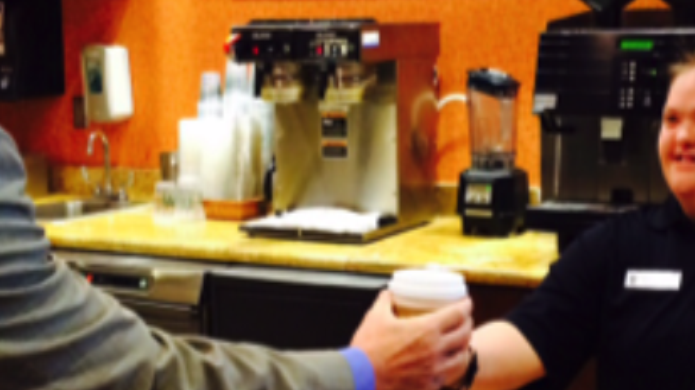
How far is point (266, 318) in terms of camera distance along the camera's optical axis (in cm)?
336

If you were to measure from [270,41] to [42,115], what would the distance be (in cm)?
168

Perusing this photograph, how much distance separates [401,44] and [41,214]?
65.8 inches

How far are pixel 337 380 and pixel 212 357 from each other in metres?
0.16

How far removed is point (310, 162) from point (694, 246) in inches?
74.0

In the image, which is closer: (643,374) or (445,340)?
(445,340)

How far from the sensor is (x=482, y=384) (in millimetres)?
2025

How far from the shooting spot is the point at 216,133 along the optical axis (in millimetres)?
3965

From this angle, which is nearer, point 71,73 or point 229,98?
point 229,98

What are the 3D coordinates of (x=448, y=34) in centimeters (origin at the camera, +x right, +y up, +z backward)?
(34, 53, -400)

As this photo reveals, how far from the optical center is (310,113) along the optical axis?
12.3 feet

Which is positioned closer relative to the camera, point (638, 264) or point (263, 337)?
point (638, 264)

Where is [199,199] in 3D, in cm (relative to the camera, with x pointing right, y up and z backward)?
(-49, -1, -403)

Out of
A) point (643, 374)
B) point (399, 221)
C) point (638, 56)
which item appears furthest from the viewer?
point (399, 221)

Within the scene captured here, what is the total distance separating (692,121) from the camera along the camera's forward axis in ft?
6.58

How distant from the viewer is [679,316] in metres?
2.01

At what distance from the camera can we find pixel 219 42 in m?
4.48

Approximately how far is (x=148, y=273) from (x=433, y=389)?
2095mm

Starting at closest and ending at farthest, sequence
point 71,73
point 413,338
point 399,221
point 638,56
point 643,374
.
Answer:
point 413,338
point 643,374
point 638,56
point 399,221
point 71,73

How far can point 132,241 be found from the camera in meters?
3.62

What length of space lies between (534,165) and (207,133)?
1.07 metres

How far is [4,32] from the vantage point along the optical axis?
465 centimetres

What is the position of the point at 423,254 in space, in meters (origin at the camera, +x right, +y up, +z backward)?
(0.21, -0.16, -3.27)
